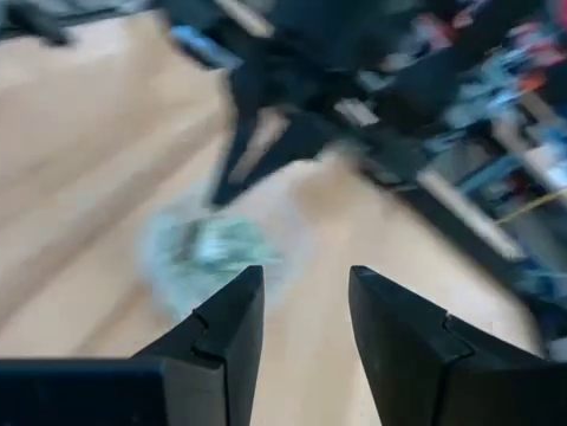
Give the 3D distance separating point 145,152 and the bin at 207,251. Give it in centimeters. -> 10.9
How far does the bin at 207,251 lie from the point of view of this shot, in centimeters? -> 30.8
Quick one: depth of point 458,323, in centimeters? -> 7.2
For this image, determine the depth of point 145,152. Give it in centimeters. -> 33.7
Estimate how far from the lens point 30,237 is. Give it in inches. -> 9.3
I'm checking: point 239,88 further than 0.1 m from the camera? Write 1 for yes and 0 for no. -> 1
